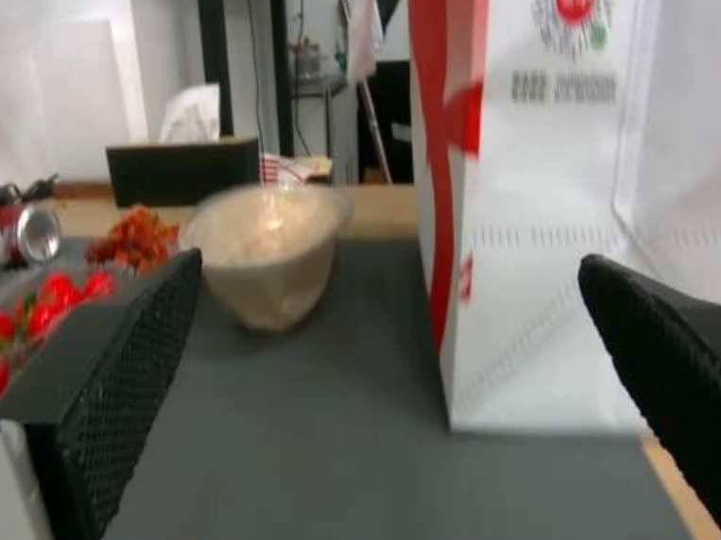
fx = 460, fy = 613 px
camera to the spot at (553, 286) distance pls
A rough figure will do.
Answer:
About 10 inches
Estimate the distance from the camera to the red can near (32, 234). A rough figure will do.
Answer:
About 21 inches
Would you say the spot at (699, 247) is behind the spot at (277, 36), depth-wise, from the camera's view? (yes/no)
Answer:
No
What margin of depth does the spot at (60, 217) have over the takeout bag near (556, 186)? A rough figure will do.
Answer:
About 19 inches
Give me the depth of the spot at (536, 502). A rough figure will do.
Answer:
About 9 inches
Estimate the real-world distance between the red can near (32, 234) and the spot at (37, 396). A rough figure will do.
Answer:
About 22 inches
what depth is the spot at (37, 396) at
A rough figure will do.
Answer:
About 3 inches
